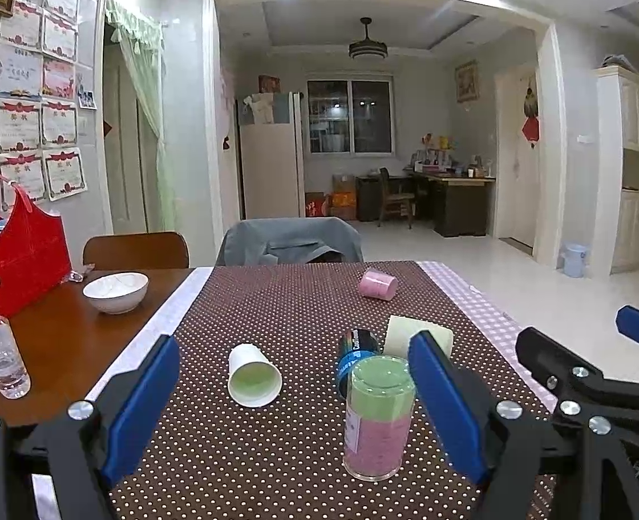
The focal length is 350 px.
Query: If I'm looking through this camera, how far away is the brown dotted tablecloth @ (233, 480)?
Result: ~32.2 centimetres
Query: Where along the depth axis is the green-and-pink cup @ (378, 418), counting from the camera?
Result: ~29.7 centimetres
Query: What's the extra depth of pixel (411, 116) beyond the white paper cup @ (254, 375)?
Result: ~454.5 centimetres
Query: What's the distance to the cream cup @ (400, 332) from the camera position?
Result: ~51.3 centimetres
Query: Which one's further back, pixel (32, 154) or the red bag @ (16, 251)?
Result: pixel (32, 154)
Query: What is the depth value of pixel (140, 24)?
Result: ~165.6 centimetres
Query: Report the depth value at pixel (158, 39).
Result: ~201.3 centimetres
